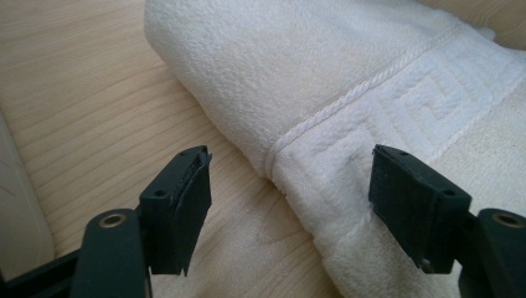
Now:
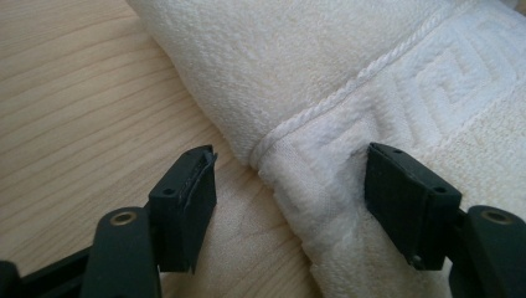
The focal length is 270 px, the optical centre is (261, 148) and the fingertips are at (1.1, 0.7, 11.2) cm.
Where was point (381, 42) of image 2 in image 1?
[362, 71]
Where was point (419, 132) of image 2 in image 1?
[411, 143]
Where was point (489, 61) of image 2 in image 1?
[466, 85]
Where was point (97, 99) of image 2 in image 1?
[138, 136]
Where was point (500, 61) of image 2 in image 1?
[477, 85]
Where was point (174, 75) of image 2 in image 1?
[198, 112]
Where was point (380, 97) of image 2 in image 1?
[369, 112]
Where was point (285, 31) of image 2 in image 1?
[281, 63]
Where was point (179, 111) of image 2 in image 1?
[203, 142]
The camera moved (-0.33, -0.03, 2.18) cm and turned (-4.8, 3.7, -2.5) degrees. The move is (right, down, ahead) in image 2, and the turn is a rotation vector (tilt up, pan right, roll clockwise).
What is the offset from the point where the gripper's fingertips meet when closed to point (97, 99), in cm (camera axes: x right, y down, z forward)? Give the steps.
Same point in image 1: (138, 136)
Lens distortion: small
Corrected for the turn = (138, 136) rotated by (4.8, -3.7, 2.5) degrees = (116, 106)
Parallax in x = 116 - 97 = 19 px
Pixels from centre = 116 - 261 = -145 px
Depth = (focal length × move right - pixels from centre × move ahead) / parallax = (270 × (-0.33) - (-145) × 2.18) / 19 = (-89.1 - (-316.1)) / 19 = 227 / 19 = 11.9 cm
Right of the camera = (x - centre x) × depth / focal length = (97 - 261) × 11.9 / 270 = -7.2 cm
Down from the camera = (y - centre y) × depth / focal length = (99 - 148) × 11.9 / 270 = -2.2 cm
From the fingertips = (right, down, depth) - fingertips = (-7.2, -2.2, 11.9) - (1.1, 0.7, 11.2) = (-8.3, -2.9, 0.7) cm
Would the fingertips close on that exact spot? no
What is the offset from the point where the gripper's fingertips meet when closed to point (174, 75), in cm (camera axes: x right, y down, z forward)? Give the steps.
Same point in image 1: (198, 112)
Lens distortion: small
Corrected for the turn = (198, 112) rotated by (4.8, -3.7, 2.5) degrees = (180, 85)
Parallax in y = 85 - 75 = 10 px
Pixels from centre = 85 - 148 = -63 px
Depth = (focal length × move down - pixels from centre × move ahead) / parallax = (270 × (-0.03) - (-63) × 2.18) / 10 = (-8.1 - (-137.34)) / 10 = 129.24 / 10 = 12.9 cm
Right of the camera = (x - centre x) × depth / focal length = (174 - 261) × 12.9 / 270 = -4.2 cm
Down from the camera = (y - centre y) × depth / focal length = (75 - 148) × 12.9 / 270 = -3.5 cm
From the fingertips = (right, down, depth) - fingertips = (-4.2, -3.5, 12.9) - (1.1, 0.7, 11.2) = (-5.3, -4.2, 1.7) cm
Would the fingertips close on that exact spot? no
